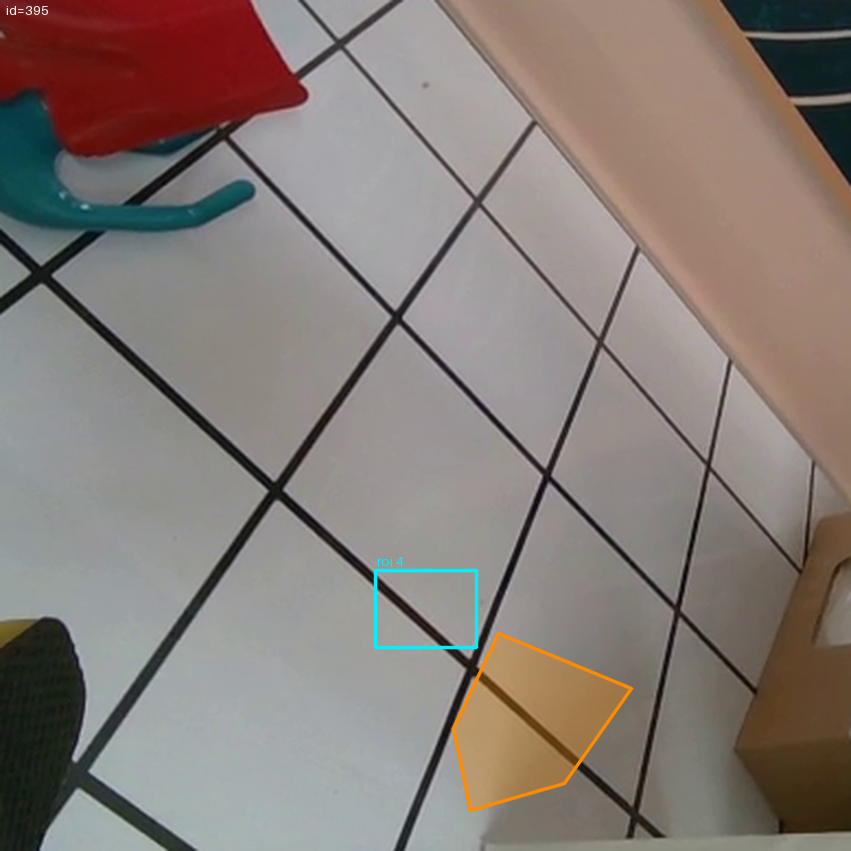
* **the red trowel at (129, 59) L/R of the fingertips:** Left
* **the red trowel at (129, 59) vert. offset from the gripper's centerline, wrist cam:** Up 1.2 in
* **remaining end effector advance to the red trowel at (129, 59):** 9.1 in
